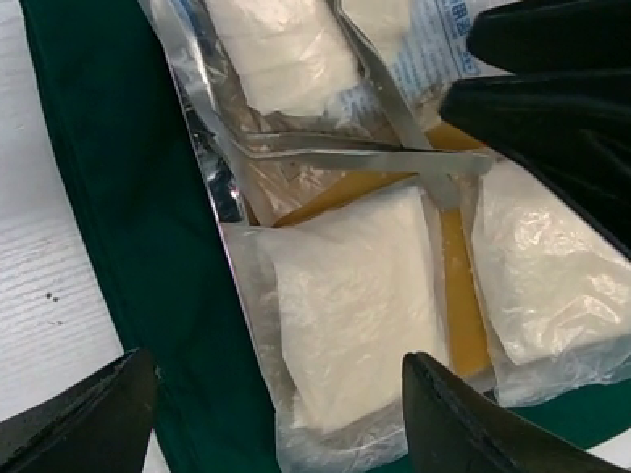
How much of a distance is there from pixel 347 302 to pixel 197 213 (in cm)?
6.7

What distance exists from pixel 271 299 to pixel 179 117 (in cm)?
7.3

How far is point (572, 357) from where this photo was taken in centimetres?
30.0

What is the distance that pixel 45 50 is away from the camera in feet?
0.659

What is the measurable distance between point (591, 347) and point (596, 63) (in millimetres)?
170

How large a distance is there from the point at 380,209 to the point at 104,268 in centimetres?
10.7

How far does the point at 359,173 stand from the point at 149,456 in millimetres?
147

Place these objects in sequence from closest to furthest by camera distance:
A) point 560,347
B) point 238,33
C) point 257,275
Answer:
point 238,33
point 257,275
point 560,347

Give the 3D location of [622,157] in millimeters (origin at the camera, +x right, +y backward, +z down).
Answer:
(73, -154, -19)

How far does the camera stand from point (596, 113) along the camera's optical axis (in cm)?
14.4

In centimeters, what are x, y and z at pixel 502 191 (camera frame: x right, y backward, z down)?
(7.8, -27.0, -1.8)

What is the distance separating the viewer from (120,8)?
204 mm

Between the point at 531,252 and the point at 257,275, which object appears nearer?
the point at 257,275

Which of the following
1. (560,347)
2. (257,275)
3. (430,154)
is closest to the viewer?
(257,275)

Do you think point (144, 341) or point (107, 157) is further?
point (144, 341)

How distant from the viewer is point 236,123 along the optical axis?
221mm

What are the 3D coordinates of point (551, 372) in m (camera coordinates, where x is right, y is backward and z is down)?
(0.113, -0.303, 0.066)

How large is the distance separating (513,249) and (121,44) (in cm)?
17.6

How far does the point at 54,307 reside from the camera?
23.0 cm

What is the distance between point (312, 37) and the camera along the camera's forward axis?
213mm

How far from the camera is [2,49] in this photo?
202mm

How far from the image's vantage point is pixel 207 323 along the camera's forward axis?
0.249m

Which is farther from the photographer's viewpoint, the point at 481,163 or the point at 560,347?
the point at 560,347
